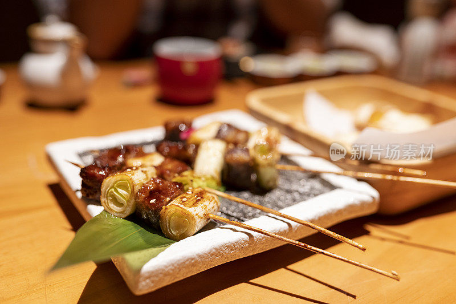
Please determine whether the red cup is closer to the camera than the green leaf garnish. nope
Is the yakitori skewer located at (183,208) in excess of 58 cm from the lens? nope
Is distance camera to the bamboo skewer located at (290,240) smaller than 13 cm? nope
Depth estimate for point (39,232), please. 30.2 cm.
